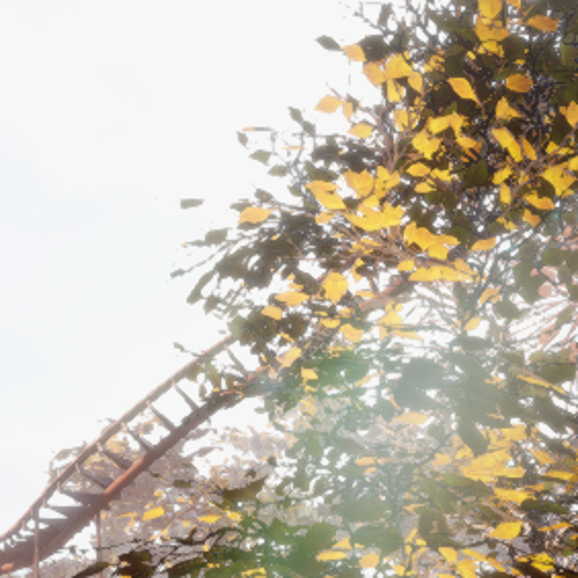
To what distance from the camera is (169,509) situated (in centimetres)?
6001

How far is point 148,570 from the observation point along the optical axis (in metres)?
3.84

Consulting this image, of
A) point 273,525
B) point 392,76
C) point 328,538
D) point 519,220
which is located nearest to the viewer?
point 328,538

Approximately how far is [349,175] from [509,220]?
45.4 inches

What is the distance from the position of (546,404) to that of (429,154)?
2.16 m

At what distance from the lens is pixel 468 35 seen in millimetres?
4313

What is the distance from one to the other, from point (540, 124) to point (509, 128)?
0.66 ft

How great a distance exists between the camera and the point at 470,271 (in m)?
4.75

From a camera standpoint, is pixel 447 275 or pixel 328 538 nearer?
pixel 328 538

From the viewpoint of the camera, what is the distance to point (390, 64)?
4.64 meters

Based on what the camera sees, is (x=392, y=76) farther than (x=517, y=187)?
Yes

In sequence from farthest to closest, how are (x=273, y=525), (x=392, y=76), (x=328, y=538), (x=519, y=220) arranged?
(x=519, y=220)
(x=392, y=76)
(x=273, y=525)
(x=328, y=538)

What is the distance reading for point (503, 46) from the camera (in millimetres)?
4129

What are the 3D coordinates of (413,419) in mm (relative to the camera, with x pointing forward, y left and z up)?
(3426, -639, -696)

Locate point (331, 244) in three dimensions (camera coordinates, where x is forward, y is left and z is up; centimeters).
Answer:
(507, -30, 30)

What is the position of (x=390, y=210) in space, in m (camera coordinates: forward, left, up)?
(4.26, -0.62, 0.46)

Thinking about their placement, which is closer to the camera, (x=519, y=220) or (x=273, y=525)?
(x=273, y=525)

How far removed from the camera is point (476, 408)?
242cm

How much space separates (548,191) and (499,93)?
0.77m

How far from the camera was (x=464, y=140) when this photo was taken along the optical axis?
4399mm

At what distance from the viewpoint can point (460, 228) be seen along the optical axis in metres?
4.55

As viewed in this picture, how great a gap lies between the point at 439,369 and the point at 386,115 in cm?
269

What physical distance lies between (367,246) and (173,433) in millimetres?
15374
